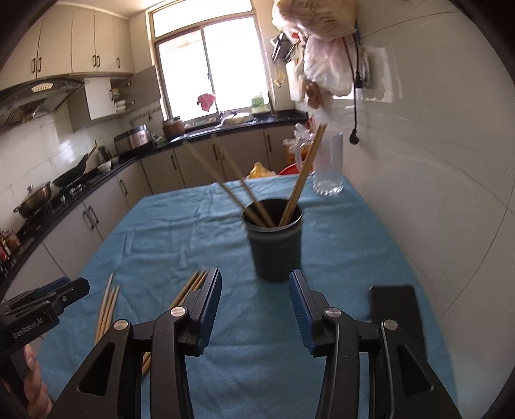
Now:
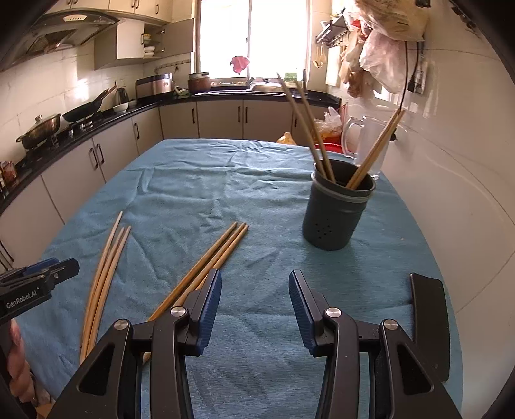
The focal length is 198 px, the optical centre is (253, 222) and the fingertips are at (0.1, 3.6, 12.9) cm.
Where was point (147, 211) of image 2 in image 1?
[131, 271]
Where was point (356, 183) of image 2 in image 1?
[288, 216]
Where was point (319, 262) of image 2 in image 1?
[268, 295]
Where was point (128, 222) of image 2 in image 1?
[117, 282]
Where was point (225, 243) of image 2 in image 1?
[188, 290]
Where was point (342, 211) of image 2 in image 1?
[279, 249]
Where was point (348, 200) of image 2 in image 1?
[281, 237]
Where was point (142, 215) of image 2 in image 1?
[127, 275]
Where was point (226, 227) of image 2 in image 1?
[190, 276]
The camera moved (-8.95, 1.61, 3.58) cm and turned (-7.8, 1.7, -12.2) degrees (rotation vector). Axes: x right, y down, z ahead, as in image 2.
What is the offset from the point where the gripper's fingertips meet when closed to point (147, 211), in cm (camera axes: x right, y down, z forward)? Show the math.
Same point in image 1: (131, 271)
Lens distortion: too large to triangulate
Estimated depth ≈ 30.1 cm
Right of the camera ≈ -17.9 cm
Down from the camera ≈ -1.9 cm
From the fingertips = (right, down, depth) - fingertips = (-17.9, -1.9, 30.1) - (0.1, 3.6, 12.9) = (-18.0, -5.5, 17.2) cm
Is that point where the fingertips would close? no
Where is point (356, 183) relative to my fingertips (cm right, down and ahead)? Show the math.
Same point in image 1: (288, 216)
Lens distortion: too large to triangulate
Estimated depth ≈ 22.9 cm
Right of the camera ≈ 13.3 cm
Down from the camera ≈ -5.2 cm
From the fingertips = (right, down, depth) - fingertips = (13.3, -5.2, 22.9) - (0.1, 3.6, 12.9) = (13.2, -8.8, 10.0) cm
Is that point where the fingertips would close? no
